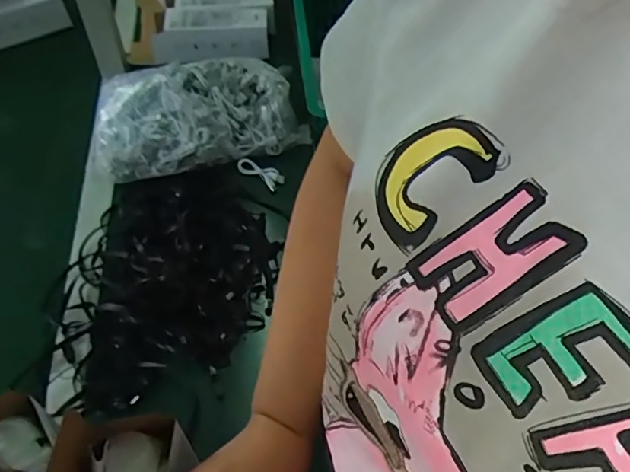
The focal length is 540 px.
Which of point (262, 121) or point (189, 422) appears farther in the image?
point (262, 121)

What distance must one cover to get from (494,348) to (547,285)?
28mm

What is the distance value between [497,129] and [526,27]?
0.114ft

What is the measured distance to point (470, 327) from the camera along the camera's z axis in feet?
0.632

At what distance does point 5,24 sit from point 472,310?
3.574 feet

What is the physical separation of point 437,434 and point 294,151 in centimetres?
65.6

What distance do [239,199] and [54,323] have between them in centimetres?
28.5

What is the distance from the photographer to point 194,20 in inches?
35.98

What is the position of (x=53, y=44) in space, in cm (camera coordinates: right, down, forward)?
(-51.9, -38.0, 107.2)

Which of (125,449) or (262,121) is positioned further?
(262,121)

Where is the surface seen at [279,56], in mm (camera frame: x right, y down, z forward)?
(-65, -327, 986)

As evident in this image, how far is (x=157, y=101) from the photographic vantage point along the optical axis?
30.61 inches

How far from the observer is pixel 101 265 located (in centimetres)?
68.6

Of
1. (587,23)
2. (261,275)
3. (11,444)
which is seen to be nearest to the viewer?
(587,23)

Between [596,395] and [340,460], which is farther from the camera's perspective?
[340,460]

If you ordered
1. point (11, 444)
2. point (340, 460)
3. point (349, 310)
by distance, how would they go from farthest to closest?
point (11, 444), point (340, 460), point (349, 310)

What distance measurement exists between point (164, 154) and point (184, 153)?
2.8 centimetres

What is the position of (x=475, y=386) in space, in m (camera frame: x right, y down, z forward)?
(0.056, 0.053, 0.190)

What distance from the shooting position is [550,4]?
0.174 metres

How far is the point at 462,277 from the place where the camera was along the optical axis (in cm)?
19.5

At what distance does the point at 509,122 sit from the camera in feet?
0.604

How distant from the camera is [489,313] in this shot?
0.626 ft

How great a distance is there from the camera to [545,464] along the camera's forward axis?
0.557 feet
